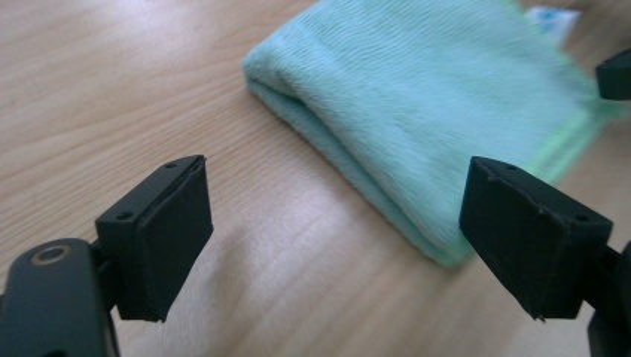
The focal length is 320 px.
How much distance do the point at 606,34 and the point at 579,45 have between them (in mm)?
21

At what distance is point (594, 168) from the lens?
0.466 feet

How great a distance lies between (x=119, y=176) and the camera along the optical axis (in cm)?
13.1

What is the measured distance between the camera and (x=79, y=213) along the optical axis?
124 millimetres

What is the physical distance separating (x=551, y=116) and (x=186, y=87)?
0.173 metres

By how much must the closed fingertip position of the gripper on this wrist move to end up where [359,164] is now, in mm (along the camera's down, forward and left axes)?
(-8, 22, -8)

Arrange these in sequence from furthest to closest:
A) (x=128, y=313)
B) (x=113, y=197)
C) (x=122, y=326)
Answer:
(x=113, y=197) > (x=122, y=326) > (x=128, y=313)

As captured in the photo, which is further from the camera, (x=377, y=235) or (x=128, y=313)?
(x=377, y=235)

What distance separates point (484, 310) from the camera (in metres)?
0.114

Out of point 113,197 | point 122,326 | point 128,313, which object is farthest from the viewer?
point 113,197

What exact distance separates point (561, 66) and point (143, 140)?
20.3cm

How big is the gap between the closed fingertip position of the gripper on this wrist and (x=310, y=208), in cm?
2.3

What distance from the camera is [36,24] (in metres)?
0.169

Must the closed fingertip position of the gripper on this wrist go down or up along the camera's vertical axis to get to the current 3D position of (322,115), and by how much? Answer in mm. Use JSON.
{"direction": "up", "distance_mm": 26}

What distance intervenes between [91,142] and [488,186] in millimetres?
153

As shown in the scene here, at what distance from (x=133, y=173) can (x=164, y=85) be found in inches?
1.87

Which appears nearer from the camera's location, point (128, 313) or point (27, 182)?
point (128, 313)

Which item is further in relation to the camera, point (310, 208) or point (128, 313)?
point (310, 208)

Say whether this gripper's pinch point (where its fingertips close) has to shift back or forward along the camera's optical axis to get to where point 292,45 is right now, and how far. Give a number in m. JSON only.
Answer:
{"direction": "forward", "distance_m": 0.022}

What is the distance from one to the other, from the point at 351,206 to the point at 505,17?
0.404 ft

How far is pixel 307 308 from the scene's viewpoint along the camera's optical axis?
0.112 m

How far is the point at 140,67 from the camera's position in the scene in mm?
158

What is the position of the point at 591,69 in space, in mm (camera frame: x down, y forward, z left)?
(-58, 170, -146)

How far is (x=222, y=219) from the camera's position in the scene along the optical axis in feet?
0.410

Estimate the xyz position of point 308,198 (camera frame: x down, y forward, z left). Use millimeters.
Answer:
(8, 130, 3)

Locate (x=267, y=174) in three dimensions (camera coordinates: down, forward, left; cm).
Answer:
(-0.2, 13.5, 2.0)

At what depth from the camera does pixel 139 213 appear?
6.8cm
